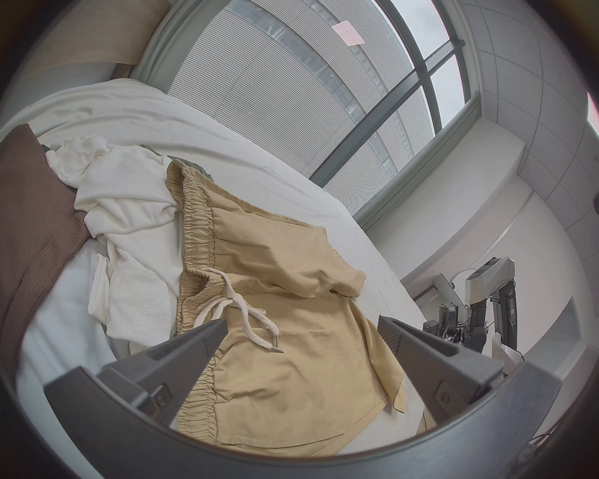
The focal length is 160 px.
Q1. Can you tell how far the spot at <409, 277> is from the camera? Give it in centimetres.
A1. Estimated at 180.6 cm.

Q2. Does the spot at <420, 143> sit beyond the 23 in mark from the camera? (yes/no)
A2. Yes.

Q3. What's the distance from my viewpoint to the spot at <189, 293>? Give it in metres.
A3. It's roughly 0.124 m from the lens.

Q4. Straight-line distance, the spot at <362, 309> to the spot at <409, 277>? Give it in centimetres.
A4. Approximately 193.2 cm.

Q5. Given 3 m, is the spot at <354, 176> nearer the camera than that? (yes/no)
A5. Yes.

